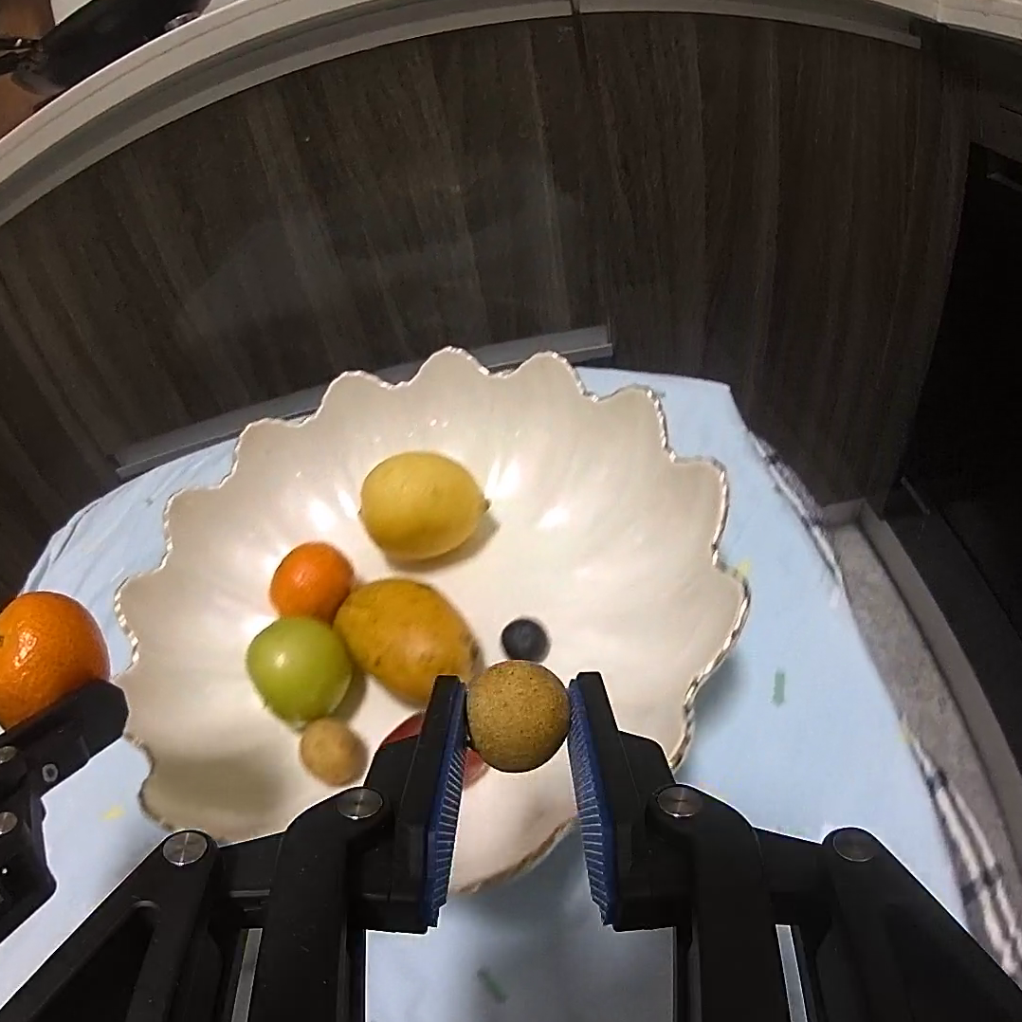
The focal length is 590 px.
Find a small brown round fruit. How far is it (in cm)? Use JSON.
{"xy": [517, 715], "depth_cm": 10.8}
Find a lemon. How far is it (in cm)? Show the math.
Location: (422, 505)
Opposite edges: (369, 535), (473, 476)
Span in pixels = √((473 − 369)² + (535 − 476)²) = 120 px
Actual span ≈ 5.9 cm
Depth = focal length × actual span ÷ span in pixels = 590 × 5.9 ÷ 120 = 29.0 cm
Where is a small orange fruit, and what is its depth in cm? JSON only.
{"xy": [312, 582], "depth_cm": 26.5}
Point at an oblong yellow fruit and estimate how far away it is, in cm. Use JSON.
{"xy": [405, 638], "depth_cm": 23.7}
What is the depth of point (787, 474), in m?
0.319
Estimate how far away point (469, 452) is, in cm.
33.3
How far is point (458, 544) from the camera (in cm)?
29.6
